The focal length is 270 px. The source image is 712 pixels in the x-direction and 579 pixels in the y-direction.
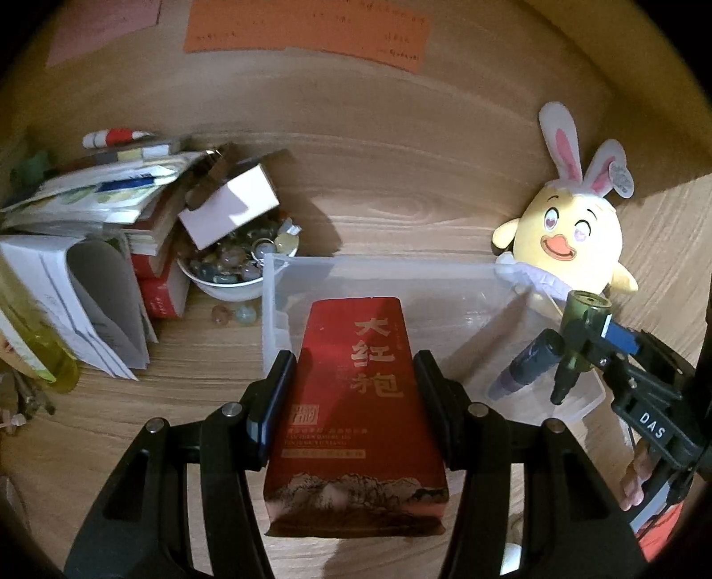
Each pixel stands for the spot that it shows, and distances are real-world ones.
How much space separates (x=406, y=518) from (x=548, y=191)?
36.8 centimetres

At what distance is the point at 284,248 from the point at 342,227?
101 millimetres

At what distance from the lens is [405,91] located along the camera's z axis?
0.203m

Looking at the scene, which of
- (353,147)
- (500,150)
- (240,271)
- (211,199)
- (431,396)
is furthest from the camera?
(500,150)

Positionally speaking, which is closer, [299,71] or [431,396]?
[431,396]

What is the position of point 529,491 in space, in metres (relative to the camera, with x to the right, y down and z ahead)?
(0.052, 0.061, 0.052)

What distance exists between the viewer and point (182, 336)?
0.200 m

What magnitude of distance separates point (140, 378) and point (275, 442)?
0.568 ft

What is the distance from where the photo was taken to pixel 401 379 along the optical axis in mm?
105

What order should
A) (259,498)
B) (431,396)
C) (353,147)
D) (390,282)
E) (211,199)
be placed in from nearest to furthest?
(431,396) → (259,498) → (211,199) → (390,282) → (353,147)

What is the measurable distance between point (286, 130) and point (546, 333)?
0.873 ft

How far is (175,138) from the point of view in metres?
0.170

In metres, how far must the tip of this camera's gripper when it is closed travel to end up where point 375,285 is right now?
0.094

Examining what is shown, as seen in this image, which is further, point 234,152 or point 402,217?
point 402,217

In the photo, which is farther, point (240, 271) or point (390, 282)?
point (390, 282)

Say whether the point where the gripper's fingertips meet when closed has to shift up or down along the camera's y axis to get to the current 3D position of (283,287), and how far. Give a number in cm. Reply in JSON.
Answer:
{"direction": "up", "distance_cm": 3.6}

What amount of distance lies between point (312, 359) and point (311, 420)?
1.34 inches

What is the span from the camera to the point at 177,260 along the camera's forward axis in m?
0.187

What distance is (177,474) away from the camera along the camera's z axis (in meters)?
0.055

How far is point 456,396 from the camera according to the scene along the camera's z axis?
0.273 ft

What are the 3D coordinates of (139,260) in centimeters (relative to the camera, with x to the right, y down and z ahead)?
(-15.0, -1.9, 14.6)

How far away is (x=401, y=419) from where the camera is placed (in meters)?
0.085

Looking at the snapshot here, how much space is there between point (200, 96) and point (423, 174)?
0.779ft

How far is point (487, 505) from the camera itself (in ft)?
0.134

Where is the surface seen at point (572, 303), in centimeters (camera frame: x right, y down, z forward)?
(15.1, 1.0, 14.6)

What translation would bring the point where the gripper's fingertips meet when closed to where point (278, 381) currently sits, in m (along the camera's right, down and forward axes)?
(-0.027, -0.001, -0.039)

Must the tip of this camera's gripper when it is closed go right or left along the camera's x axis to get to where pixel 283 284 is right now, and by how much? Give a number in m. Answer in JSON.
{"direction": "left", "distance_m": 0.051}
